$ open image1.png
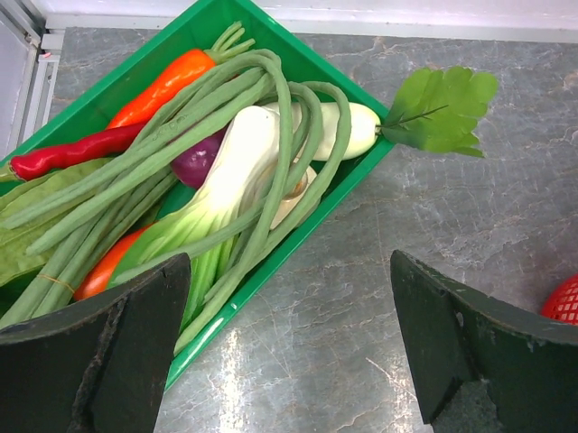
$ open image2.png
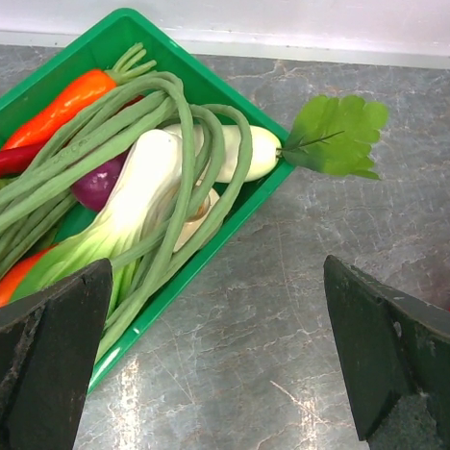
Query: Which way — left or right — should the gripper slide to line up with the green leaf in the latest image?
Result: Right
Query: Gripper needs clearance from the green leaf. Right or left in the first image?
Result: Left
